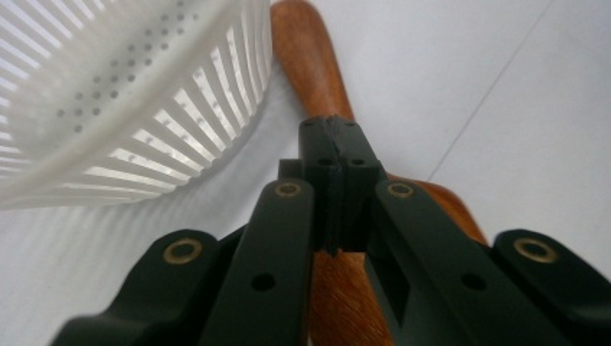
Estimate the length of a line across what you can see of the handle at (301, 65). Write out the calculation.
Physical span ≈ 2.5 cm
Edge pixels: (285, 71), (333, 55)
Apparent span = sqrt((333 - 285)^2 + (71 - 55)^2) = 51 px
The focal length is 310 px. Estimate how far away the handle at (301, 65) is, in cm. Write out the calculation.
Distance from the camera = focal length * physical span / apparent span = 310 * 2.5 / 51 = 15.2 cm
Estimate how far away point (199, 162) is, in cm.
12.9
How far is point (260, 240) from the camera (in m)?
0.063
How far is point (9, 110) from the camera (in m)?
0.151
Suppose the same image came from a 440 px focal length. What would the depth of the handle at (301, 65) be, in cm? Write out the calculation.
Distance from the camera = focal length * physical span / apparent span = 440 * 2.5 / 51 = 21.6 cm
